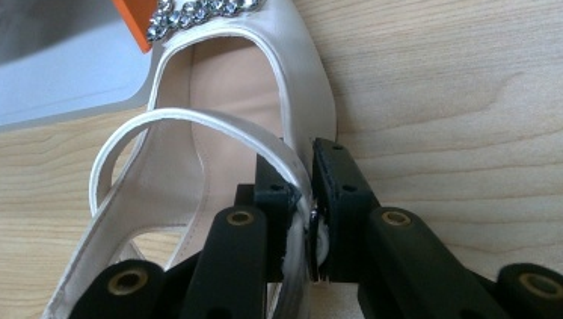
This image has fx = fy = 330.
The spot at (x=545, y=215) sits 0.12 metres from the camera.
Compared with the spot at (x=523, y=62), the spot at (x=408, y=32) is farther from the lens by 0.02 metres.
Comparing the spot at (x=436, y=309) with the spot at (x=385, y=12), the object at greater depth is the spot at (x=385, y=12).
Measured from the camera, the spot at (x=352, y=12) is 0.16 metres away.
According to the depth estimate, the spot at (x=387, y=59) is 0.15 metres from the camera.
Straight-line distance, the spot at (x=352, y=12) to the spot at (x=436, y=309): 0.15 metres.
